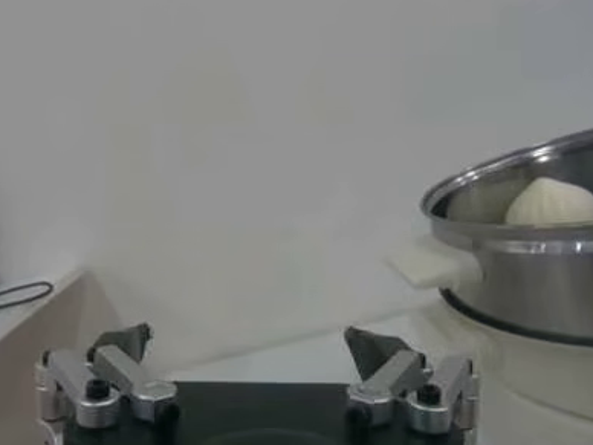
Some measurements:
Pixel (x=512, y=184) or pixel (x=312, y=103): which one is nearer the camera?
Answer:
Pixel (x=512, y=184)
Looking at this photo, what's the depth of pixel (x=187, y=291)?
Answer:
76.7 cm
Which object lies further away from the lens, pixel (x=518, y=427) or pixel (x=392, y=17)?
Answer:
Pixel (x=392, y=17)
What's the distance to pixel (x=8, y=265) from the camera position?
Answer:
76.1 cm
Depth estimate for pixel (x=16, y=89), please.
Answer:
72.0 cm
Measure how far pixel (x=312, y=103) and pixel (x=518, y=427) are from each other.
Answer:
48.0 cm
